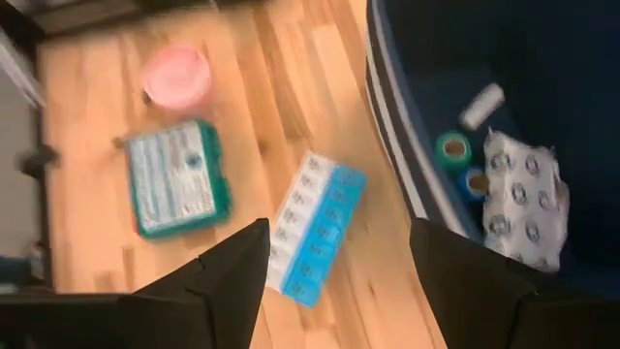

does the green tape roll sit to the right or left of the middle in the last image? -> right
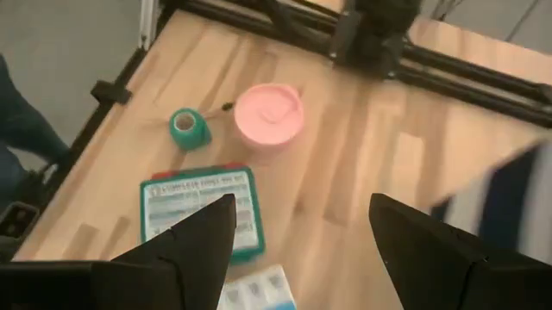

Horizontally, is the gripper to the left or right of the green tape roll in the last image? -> right
